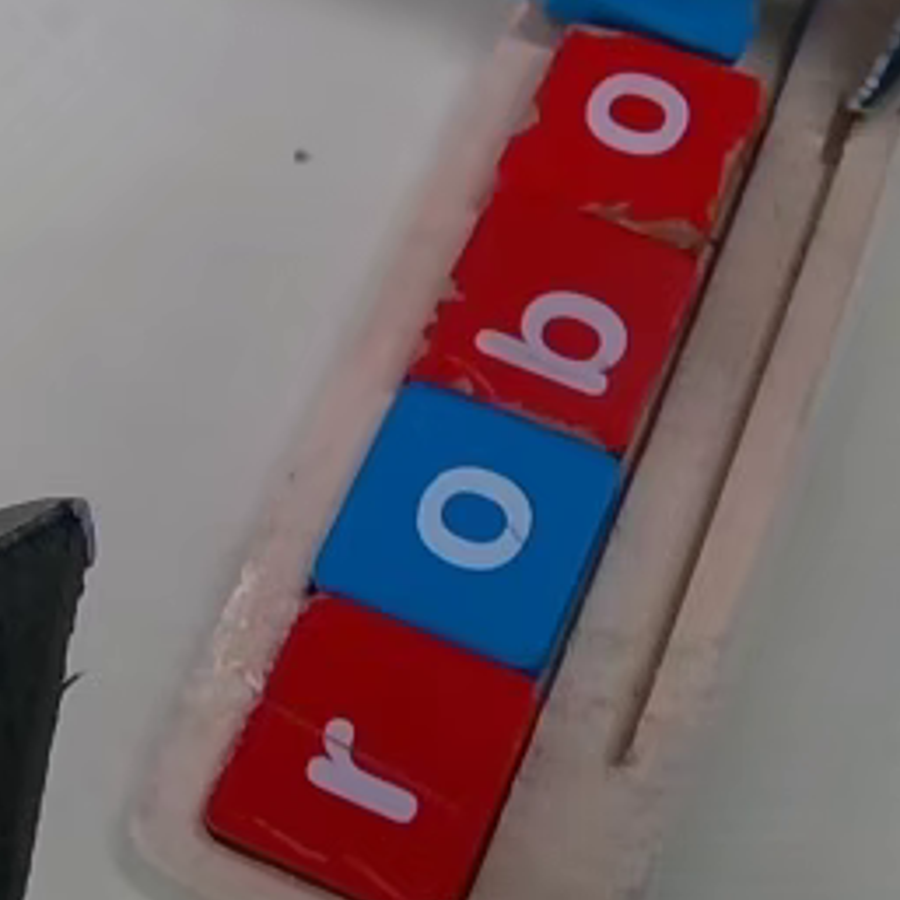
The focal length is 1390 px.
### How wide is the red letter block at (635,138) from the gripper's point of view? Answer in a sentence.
Side to side, the width of the red letter block at (635,138) is about 3.0 centimeters.

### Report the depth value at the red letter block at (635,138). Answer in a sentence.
The estimated depth of the red letter block at (635,138) from the camera is 19.8 centimeters.

